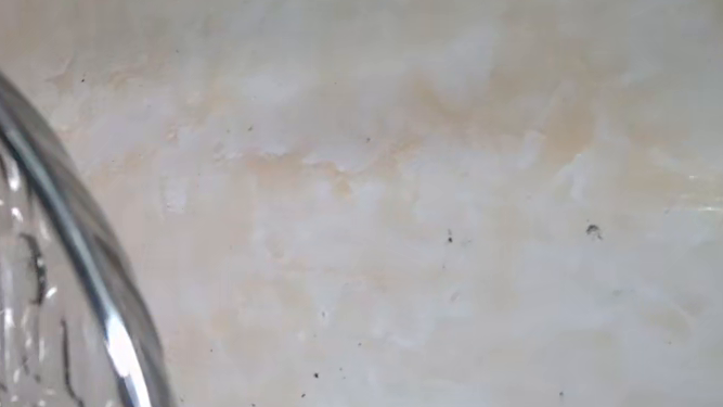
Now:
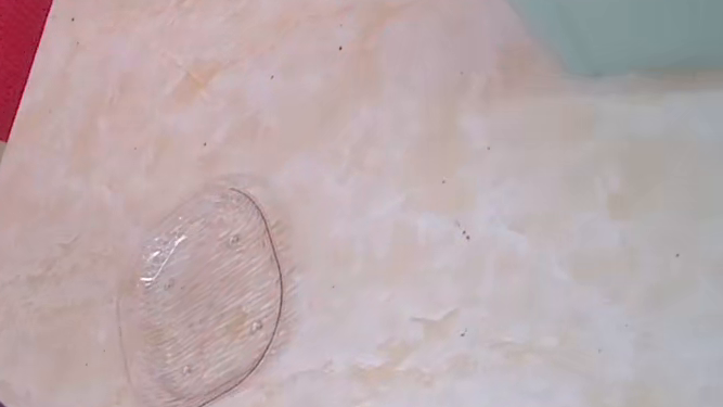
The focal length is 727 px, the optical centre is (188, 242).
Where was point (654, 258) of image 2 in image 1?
out of view
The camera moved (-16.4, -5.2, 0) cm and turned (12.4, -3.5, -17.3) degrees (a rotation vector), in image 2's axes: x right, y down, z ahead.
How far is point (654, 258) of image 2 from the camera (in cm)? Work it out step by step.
Same point in image 1: out of view, so can't triangulate
Estimated depth ≈ 33.9 cm
